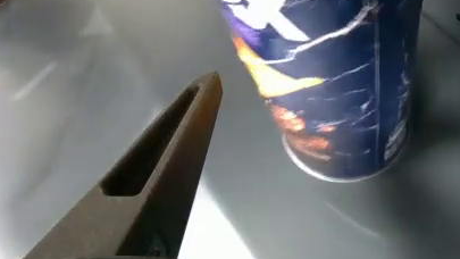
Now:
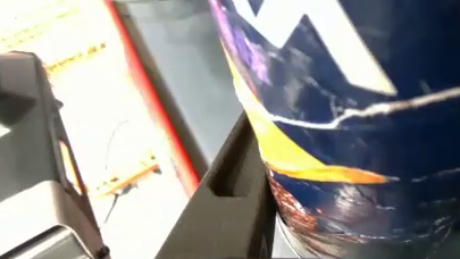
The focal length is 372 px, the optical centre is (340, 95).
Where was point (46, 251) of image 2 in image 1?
out of view
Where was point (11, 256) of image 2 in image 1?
out of view
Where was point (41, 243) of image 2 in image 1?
out of view
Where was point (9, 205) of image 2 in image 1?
out of view
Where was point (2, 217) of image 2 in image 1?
out of view
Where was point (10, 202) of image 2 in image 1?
out of view
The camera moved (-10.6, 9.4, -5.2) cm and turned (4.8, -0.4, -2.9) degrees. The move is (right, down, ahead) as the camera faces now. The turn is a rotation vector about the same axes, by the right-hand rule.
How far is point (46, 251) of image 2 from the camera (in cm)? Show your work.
In image 1: out of view, so can't triangulate
Depth by eye ~ 31.1 cm
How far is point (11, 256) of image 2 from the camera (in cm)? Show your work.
In image 1: out of view, so can't triangulate
Depth by eye ~ 30.2 cm
